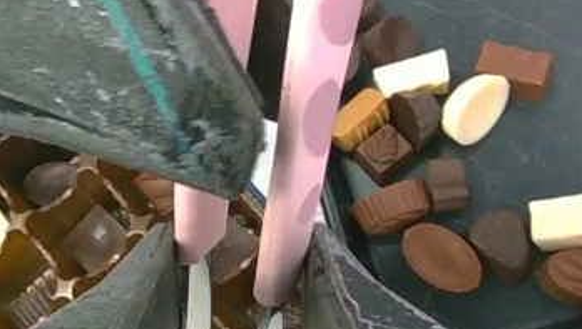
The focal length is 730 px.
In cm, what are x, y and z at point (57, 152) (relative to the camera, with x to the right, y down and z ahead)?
(-12.1, -0.6, 36.8)

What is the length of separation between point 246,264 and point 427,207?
8.6 centimetres

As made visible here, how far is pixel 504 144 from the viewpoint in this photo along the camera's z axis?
356 millimetres

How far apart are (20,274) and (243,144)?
0.952ft

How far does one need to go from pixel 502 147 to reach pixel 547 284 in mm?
70

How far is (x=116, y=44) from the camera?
0.305 ft

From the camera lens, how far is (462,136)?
347mm

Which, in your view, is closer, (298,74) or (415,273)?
(298,74)

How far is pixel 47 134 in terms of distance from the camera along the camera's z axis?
0.098m

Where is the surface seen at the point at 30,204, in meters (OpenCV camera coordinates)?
(-0.132, 0.020, 0.359)

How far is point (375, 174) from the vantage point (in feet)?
1.156

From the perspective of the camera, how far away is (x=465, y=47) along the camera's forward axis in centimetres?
37.9

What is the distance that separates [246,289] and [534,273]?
129mm

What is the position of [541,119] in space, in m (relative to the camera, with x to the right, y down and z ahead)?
(0.121, -0.022, 0.358)

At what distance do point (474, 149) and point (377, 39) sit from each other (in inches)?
2.88

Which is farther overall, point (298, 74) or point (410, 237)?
point (410, 237)

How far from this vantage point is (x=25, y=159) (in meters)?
0.360

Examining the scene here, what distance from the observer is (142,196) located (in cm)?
35.6

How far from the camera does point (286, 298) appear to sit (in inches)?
5.30

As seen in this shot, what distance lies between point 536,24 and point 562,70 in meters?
0.030
